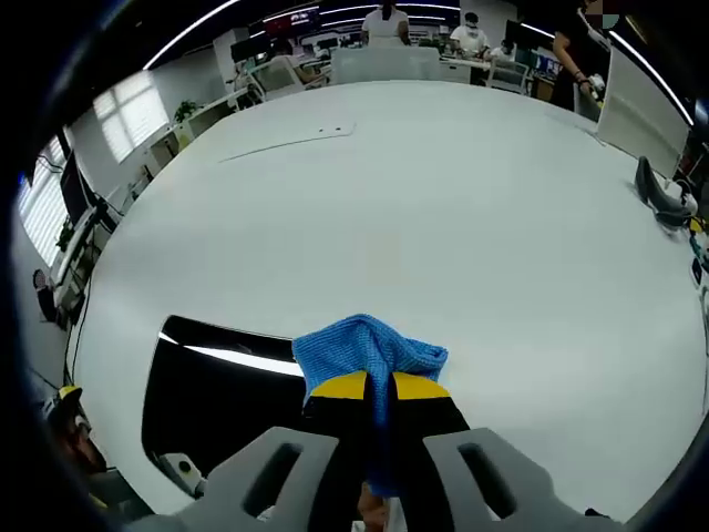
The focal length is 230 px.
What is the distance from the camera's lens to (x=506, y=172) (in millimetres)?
249

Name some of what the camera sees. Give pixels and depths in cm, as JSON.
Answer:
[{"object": "cloth", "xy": [369, 349], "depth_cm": 11.2}]

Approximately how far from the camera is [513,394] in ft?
0.37

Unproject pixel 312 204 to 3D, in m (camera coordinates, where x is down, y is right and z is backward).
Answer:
(-0.070, -0.060, -0.241)

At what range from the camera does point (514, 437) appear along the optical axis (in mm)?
96

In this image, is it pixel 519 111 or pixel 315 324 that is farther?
pixel 519 111

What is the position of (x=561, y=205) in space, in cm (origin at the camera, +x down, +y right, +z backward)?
(-7.9, 23.9, -20.8)

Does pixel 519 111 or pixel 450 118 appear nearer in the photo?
pixel 450 118

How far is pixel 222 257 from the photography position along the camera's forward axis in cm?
21.3

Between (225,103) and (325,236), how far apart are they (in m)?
4.21

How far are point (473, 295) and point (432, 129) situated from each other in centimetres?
31.8

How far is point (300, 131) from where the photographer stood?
0.39 m

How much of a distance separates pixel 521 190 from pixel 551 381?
21.7 cm

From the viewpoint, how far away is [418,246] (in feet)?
0.62

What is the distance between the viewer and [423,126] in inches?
13.60

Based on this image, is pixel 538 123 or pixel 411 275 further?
pixel 538 123

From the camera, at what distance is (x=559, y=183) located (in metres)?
0.23

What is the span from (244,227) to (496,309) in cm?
26.1
